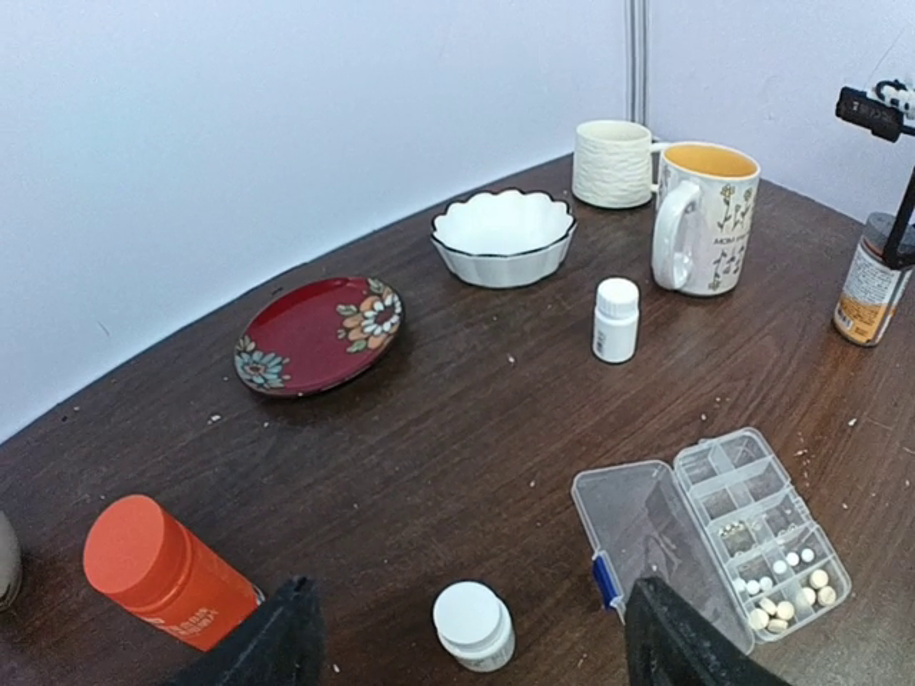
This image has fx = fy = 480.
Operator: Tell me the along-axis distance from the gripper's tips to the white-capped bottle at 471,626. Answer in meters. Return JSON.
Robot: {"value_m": 0.053}
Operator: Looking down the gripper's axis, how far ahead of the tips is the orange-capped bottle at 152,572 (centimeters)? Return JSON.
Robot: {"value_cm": 4.2}
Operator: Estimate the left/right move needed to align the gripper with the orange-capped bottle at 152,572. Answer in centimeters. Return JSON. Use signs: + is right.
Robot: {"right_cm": -13.5}
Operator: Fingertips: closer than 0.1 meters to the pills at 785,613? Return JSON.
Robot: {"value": false}
